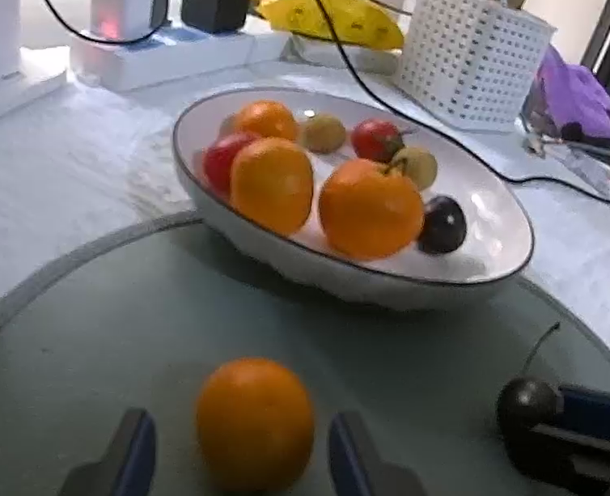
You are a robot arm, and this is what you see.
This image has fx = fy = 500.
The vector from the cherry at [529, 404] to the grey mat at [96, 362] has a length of 14.4 centimeters.
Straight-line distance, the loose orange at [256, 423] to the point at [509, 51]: 37.0 centimeters.
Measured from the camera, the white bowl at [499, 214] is 24.8 centimeters away.
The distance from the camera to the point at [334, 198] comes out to 19.2 centimeters.
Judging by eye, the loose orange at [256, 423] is 11.2 centimeters from the camera.
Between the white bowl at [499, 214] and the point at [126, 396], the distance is 20.1 centimeters.
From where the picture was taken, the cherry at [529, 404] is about 15.2 centimeters away.
